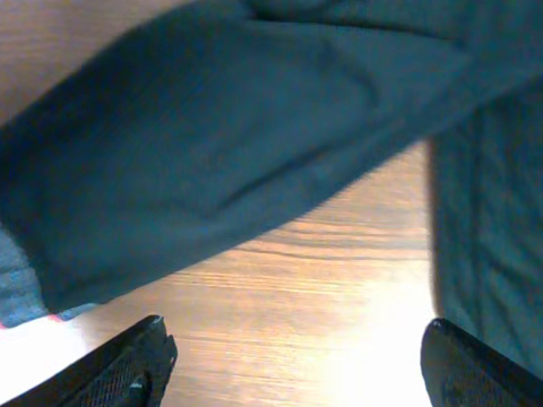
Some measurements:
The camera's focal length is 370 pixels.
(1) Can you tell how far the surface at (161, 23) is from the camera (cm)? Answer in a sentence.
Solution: Along the camera's viewing axis, the surface at (161, 23) is 30.4 centimetres out.
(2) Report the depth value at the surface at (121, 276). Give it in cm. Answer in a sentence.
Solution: Looking through the camera, the surface at (121, 276) is about 29.3 centimetres away.
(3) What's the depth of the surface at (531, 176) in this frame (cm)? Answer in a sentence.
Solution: By my estimate, the surface at (531, 176) is 26.0 centimetres from the camera.
